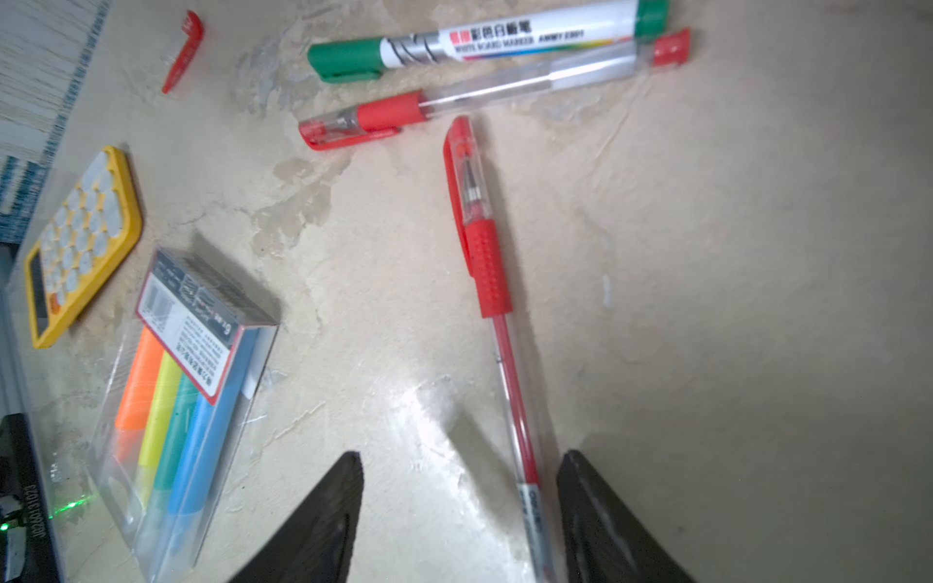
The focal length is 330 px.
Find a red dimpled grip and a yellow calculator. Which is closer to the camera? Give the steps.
Red dimpled grip: pixel (481, 231), depth ≈ 10.7 cm
Yellow calculator: pixel (89, 237), depth ≈ 23.4 cm
Comparison: 10.7 < 23.4
Closer: red dimpled grip
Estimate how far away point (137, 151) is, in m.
0.240
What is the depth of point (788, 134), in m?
0.082
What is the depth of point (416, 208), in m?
0.130
